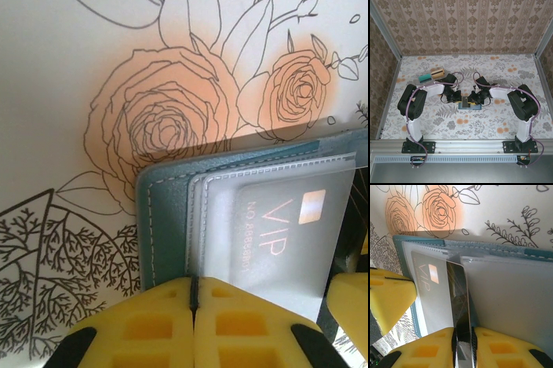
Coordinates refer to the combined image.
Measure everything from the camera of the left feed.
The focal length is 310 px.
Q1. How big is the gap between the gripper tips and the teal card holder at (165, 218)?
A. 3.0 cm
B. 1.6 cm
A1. A.

